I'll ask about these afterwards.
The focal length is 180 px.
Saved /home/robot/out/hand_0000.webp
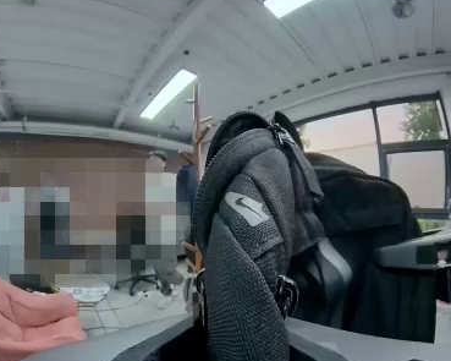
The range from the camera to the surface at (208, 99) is 3.03 metres.
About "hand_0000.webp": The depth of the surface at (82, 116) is 2.83 metres.
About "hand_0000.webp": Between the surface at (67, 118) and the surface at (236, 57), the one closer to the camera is the surface at (236, 57).
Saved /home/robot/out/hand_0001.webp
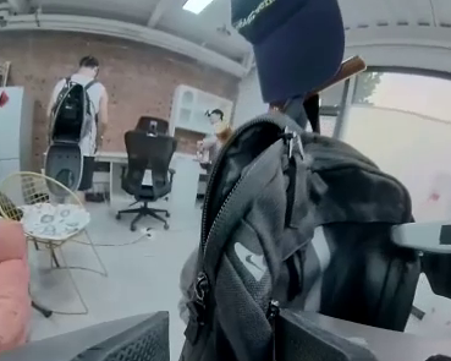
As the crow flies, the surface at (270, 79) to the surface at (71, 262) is 1.69 metres.
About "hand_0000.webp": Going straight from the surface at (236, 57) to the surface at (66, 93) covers 2.40 metres.
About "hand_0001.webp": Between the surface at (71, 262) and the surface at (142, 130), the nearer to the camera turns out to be the surface at (71, 262).
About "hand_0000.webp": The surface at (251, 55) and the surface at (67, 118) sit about 3.14 metres from each other.
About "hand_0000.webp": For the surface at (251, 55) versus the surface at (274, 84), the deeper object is the surface at (274, 84).
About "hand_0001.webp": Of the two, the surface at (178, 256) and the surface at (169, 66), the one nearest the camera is the surface at (178, 256).
